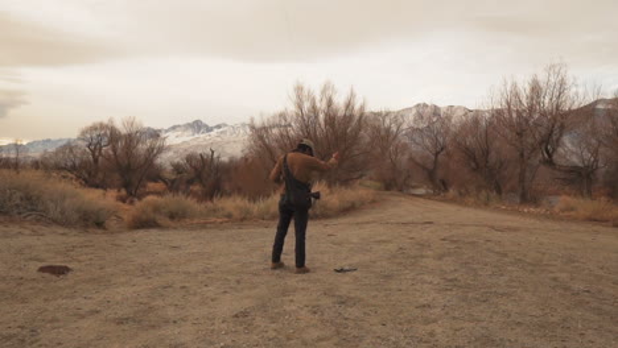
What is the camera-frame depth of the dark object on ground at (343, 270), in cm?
604.9
